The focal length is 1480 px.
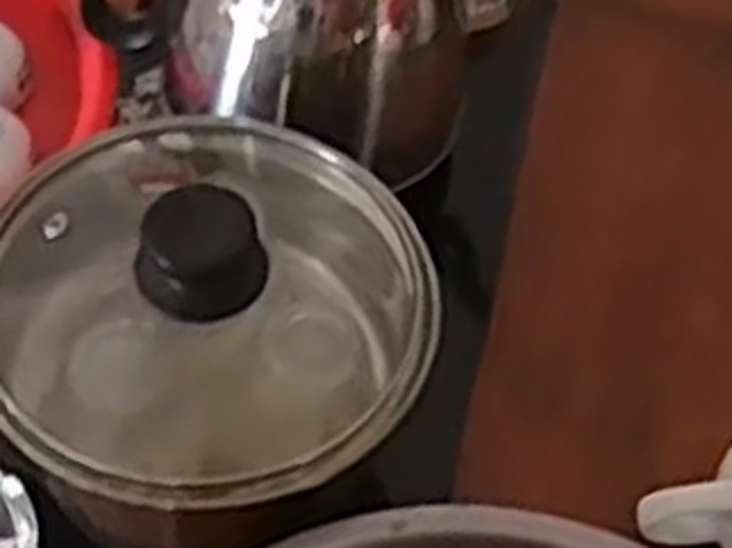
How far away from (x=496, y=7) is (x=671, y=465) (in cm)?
19.3

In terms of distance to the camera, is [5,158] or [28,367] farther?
[5,158]

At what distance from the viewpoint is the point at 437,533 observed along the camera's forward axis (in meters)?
0.486

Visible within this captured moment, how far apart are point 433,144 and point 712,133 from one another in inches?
5.24

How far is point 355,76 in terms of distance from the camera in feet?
1.994

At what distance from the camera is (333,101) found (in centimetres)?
61.0

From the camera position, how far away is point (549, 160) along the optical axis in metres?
0.657

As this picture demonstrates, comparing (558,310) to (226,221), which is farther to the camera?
(558,310)

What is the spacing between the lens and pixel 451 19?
0.607 meters

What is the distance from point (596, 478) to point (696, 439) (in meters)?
0.050

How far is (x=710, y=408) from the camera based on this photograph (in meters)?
0.594

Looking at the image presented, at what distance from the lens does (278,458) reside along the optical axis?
532 millimetres

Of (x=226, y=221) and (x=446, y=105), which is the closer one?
(x=226, y=221)

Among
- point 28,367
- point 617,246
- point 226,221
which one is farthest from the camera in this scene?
point 617,246

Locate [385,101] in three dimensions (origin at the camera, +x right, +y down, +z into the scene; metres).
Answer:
(0.008, -0.072, 0.619)

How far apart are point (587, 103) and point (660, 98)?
0.035 m

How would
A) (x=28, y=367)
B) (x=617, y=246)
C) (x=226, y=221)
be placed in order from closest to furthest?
(x=226, y=221), (x=28, y=367), (x=617, y=246)

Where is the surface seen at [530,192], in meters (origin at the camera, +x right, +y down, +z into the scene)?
(0.072, -0.036, 0.649)

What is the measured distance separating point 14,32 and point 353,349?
0.897ft

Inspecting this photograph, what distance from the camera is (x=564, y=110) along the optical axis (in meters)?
0.671

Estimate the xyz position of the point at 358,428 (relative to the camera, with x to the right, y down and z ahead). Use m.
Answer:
(-0.003, 0.056, 0.535)

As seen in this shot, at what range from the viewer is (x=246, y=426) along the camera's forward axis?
1.735 ft

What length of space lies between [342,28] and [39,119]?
0.532 feet
